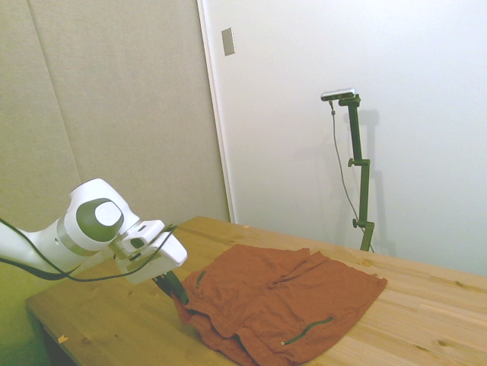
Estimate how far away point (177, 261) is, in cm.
61.8
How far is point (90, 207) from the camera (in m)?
0.55
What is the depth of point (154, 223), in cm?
64.7
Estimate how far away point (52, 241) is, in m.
0.54
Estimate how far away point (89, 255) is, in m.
0.56
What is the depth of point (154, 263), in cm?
65.0
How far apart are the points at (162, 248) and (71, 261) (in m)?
0.16
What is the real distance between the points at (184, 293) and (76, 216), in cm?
30.7
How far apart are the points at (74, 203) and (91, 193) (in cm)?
3.9
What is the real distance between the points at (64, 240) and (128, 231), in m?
0.13
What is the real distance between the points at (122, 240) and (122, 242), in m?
0.005
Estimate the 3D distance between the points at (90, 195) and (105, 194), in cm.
3.1
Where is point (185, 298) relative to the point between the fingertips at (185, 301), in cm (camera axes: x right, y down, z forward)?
0.2, -1.0, -0.8
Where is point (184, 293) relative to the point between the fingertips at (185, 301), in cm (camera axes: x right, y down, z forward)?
-0.1, -2.2, -0.6
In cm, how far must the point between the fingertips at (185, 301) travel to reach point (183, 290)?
3.1
